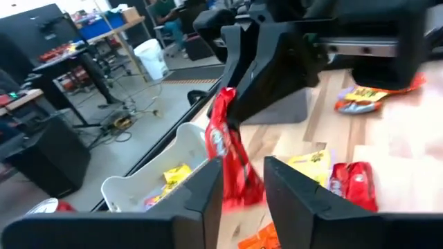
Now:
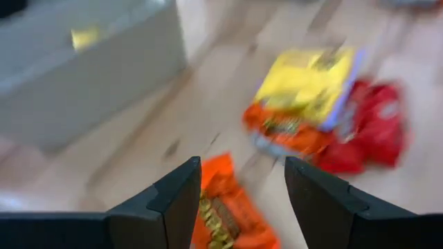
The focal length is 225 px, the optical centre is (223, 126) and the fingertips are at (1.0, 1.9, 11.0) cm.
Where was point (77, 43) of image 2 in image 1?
[168, 178]
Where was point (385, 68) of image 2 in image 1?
[355, 154]
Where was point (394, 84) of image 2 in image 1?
[360, 162]
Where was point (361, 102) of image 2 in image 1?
[341, 178]
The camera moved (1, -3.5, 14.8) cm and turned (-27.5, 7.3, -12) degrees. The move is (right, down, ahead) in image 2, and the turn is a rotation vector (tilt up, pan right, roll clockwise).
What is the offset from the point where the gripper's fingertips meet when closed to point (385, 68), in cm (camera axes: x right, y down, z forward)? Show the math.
In image 1: (355, 154)
Lens distortion: small
Without the rotation = (355, 154) rotated by (27.5, -7.3, 12) degrees = (325, 69)
Parallax in x = 325 - 385 = -60 px
Pixels from centre = 325 - 223 = 102 px
Depth = (focal length · move right - pixels from centre · move ahead) / parallax = (225 · 1 - 102 · 14.8) / (-60) = (225 - 1509.6) / (-60) = -1284.6 / (-60) = 21.4 cm
Right of the camera ≈ 15.6 cm
Down from the camera ≈ -5.6 cm
Offset = (right, down, depth) - fingertips = (15.6, -5.6, 21.4) - (1.0, 1.9, 11.0) = (14.6, -7.5, 10.4) cm
Between the fingers? no
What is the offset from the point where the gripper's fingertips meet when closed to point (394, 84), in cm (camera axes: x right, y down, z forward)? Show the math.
In image 1: (360, 162)
Lens distortion: small
Without the rotation = (360, 162) rotated by (27.5, -7.3, 12) degrees = (326, 77)
Parallax in x = 326 - 394 = -68 px
Pixels from centre = 326 - 223 = 103 px
Depth = (focal length · move right - pixels from centre · move ahead) / parallax = (225 · 1 - 103 · 14.8) / (-68) = (225 - 1524.4) / (-68) = -1299.4 / (-68) = 19.1 cm
Right of the camera ≈ 14.7 cm
Down from the camera ≈ -3.6 cm
Offset = (right, down, depth) - fingertips = (14.7, -3.6, 19.1) - (1.0, 1.9, 11.0) = (13.7, -5.5, 8.1) cm
Between the fingers? no
